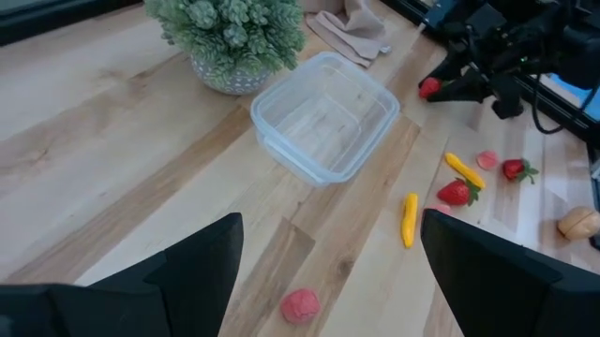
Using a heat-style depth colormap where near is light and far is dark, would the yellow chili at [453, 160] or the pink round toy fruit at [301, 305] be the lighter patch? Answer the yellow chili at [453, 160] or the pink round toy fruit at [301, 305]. the pink round toy fruit
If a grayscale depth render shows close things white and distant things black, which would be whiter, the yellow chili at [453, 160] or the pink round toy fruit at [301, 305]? the pink round toy fruit
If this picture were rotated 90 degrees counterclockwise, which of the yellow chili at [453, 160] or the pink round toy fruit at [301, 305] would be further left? the yellow chili
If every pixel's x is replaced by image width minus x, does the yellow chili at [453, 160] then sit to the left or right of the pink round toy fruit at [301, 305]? left
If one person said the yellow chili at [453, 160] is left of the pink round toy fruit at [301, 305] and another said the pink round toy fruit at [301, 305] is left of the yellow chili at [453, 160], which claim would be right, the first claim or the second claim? the second claim
